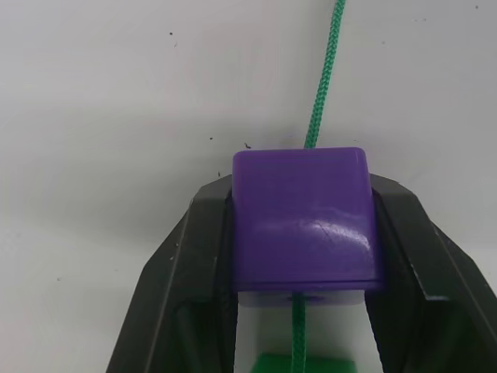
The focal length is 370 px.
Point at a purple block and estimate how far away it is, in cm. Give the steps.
Position in the image: (304, 215)
Opposite edges: (303, 150), (308, 291)
Size in pixels = √((308 - 303)² + (291 - 150)²) = 141 px
Real size ≈ 2.8 cm
Depth = focal length · real size / size in pixels = 370 · 2.8 / 141 = 7.3 cm
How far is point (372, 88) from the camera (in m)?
0.107
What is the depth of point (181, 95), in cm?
11.6
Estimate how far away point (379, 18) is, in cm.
10.9
